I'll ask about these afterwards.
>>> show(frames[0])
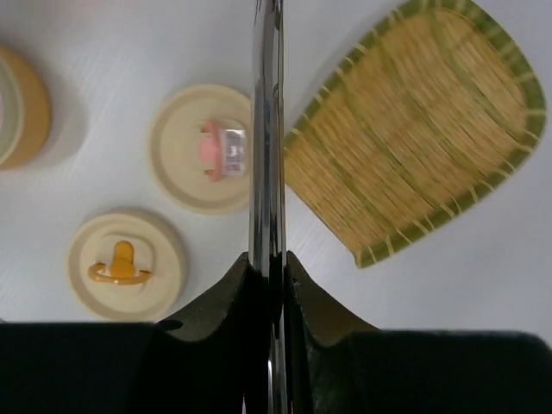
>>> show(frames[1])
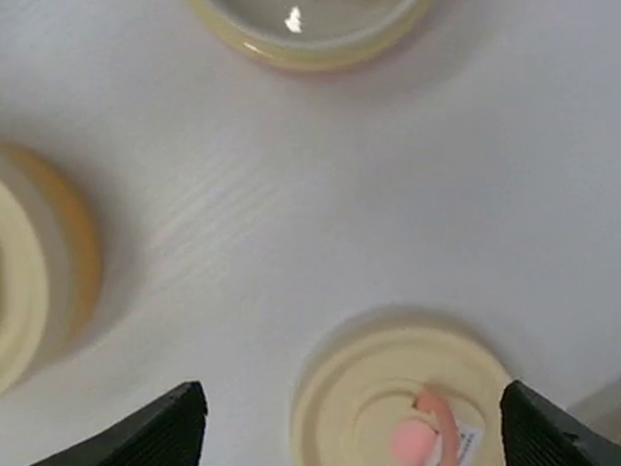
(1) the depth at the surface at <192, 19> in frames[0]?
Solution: 11.6 in
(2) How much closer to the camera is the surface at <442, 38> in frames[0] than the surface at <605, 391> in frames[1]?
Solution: 1.7 in
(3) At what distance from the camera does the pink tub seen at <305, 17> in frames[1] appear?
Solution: 11.5 in
